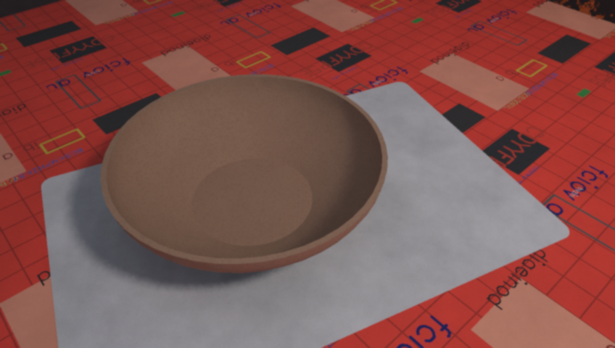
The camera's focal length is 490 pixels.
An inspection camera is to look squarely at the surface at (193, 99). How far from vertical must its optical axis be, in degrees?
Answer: 67°
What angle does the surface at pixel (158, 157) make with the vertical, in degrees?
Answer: 50°
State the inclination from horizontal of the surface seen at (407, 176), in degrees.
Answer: 0°
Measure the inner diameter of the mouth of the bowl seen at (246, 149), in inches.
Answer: 9.6 inches
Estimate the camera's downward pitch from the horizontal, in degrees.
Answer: 43°
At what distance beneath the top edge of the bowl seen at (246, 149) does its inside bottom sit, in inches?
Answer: 2.5 inches
